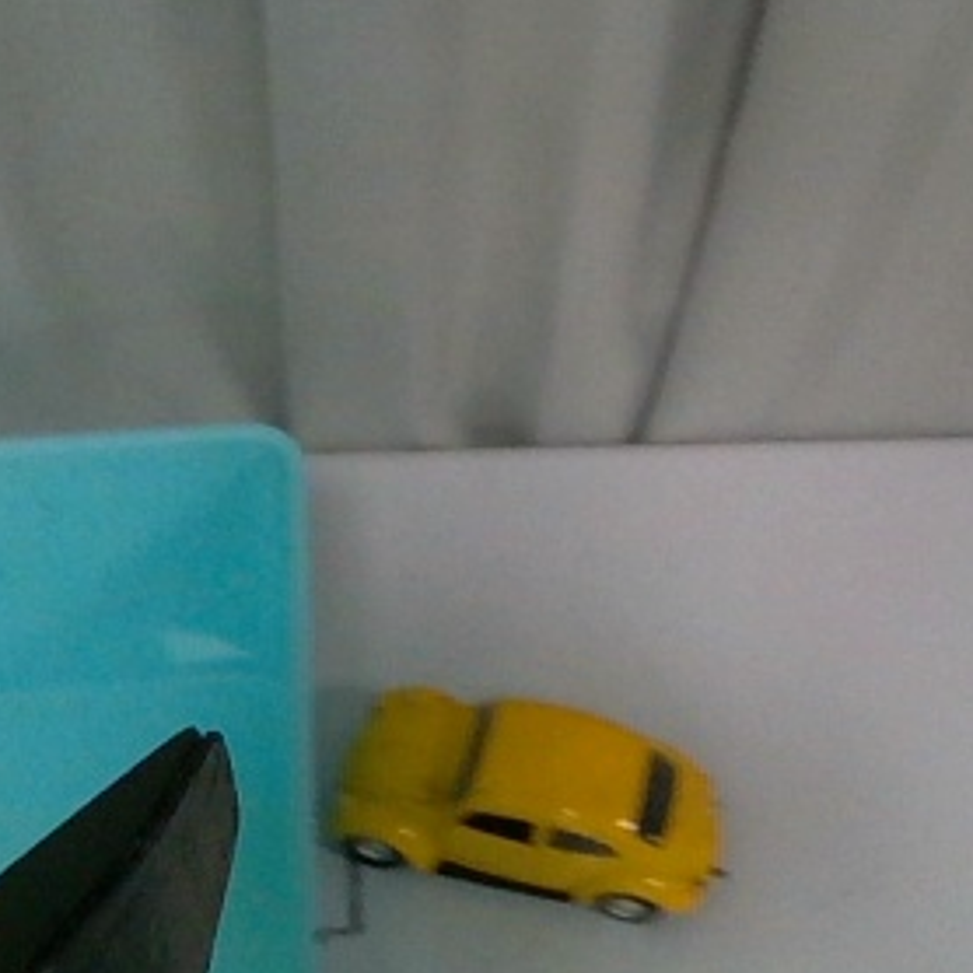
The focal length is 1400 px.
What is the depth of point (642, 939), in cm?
39.0
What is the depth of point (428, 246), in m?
0.405
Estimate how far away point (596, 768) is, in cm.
37.3
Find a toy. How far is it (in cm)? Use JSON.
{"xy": [537, 796], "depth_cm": 36.4}
